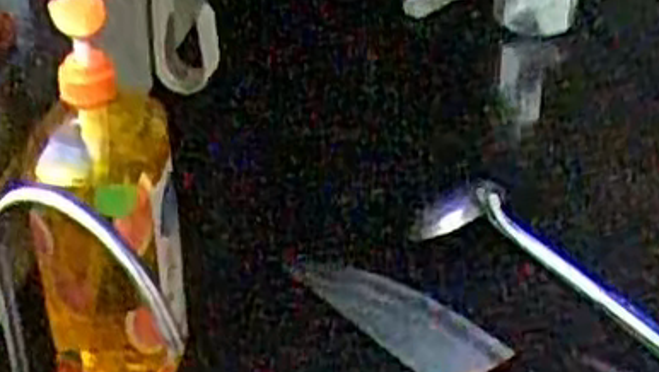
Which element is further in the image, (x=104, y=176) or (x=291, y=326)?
(x=291, y=326)

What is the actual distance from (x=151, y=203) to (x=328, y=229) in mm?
169

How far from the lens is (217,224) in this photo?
31.37 inches

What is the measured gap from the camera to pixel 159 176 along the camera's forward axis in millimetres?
761

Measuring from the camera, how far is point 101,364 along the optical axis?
77.7cm

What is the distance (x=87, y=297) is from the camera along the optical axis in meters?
0.743

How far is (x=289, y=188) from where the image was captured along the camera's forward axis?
795 mm

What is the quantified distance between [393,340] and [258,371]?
10.4 centimetres

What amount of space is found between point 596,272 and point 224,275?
0.266 metres

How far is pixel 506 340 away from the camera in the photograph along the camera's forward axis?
0.851 m

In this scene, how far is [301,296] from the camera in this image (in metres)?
0.843

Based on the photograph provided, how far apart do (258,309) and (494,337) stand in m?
0.175

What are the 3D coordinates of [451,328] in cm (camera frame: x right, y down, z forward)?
(9.1, 10.6, 85.9)

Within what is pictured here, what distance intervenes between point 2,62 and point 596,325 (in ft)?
1.510

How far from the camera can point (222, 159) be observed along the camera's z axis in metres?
0.766

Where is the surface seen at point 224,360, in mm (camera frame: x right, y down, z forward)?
(-75, 125, 821)

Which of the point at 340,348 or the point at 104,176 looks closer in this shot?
the point at 104,176

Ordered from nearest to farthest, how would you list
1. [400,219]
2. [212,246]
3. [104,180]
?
[104,180] → [212,246] → [400,219]

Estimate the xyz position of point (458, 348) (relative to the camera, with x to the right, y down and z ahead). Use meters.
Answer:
(0.095, 0.121, 0.856)

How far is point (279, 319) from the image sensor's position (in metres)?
0.837

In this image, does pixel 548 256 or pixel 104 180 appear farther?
pixel 548 256

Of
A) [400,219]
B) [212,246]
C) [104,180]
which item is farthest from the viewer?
[400,219]

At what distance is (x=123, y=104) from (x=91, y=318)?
0.489ft
